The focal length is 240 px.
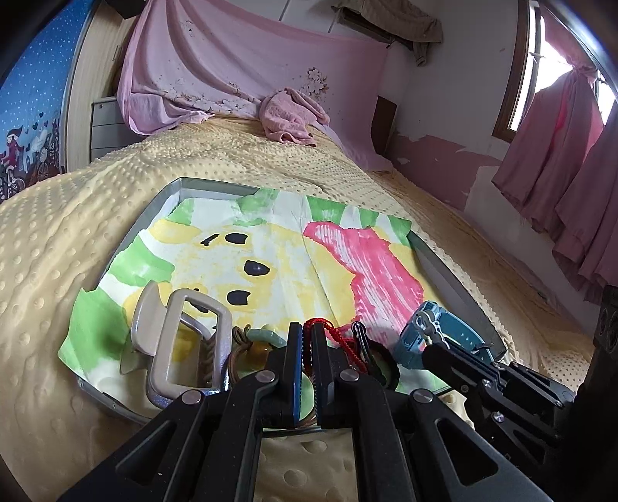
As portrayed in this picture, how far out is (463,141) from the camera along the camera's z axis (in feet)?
3.151

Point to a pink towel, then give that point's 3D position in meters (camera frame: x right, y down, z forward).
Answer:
[290,120], at (-0.067, -0.669, 0.919)

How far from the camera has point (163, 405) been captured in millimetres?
72

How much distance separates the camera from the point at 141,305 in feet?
0.261

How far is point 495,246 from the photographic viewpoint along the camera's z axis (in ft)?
2.633

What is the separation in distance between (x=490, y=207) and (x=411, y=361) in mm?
1126

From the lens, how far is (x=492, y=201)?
84.1 centimetres

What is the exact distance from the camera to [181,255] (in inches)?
7.23

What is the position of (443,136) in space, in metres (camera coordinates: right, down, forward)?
(0.829, -0.794, 1.088)

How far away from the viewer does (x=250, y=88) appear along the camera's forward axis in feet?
3.285

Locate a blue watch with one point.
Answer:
(444, 336)

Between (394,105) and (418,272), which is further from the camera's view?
(394,105)

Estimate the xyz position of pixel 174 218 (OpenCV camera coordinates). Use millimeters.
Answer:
(-135, -53, 216)

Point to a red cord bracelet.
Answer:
(340,338)

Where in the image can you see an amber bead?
(261, 351)

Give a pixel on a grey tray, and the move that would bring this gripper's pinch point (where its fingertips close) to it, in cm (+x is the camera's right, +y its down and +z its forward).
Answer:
[444,267], offset (19.4, -3.8, 16.0)

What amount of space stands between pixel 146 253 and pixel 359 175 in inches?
28.10

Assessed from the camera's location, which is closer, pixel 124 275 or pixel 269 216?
pixel 124 275

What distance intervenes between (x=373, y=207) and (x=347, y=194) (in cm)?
6.5

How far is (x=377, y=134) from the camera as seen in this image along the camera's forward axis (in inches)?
57.74

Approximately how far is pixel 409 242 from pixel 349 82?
150.3 cm

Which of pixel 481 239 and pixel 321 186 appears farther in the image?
pixel 481 239
